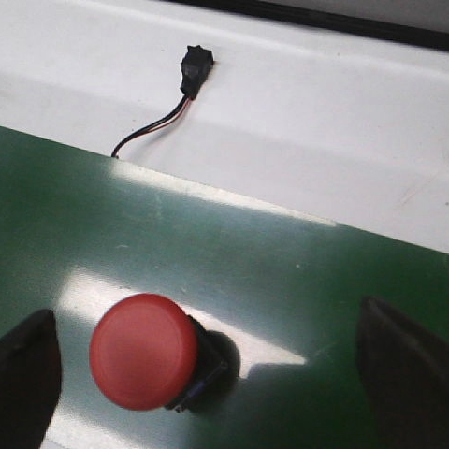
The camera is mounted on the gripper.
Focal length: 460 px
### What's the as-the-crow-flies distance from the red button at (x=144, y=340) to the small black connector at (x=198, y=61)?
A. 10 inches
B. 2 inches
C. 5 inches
A

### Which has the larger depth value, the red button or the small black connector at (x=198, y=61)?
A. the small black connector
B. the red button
A

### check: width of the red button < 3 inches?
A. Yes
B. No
A

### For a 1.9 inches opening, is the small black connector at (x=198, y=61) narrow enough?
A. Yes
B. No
A

